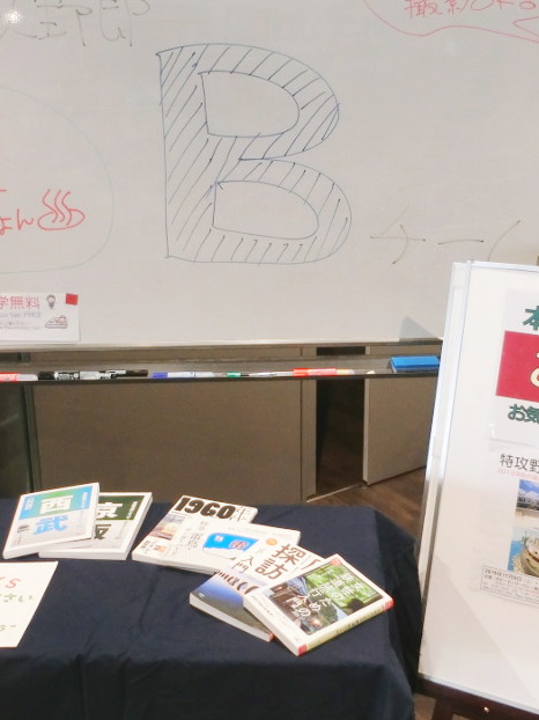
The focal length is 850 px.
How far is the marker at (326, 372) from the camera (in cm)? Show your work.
Edges: (291, 372), (354, 372)
Real size parallel to the image plane: about 13.9 cm
Size in the image = 354 - 291 = 63 px
Depth = focal length * real size / size in the image = 850 * 13.9 / 63 = 187.5 cm
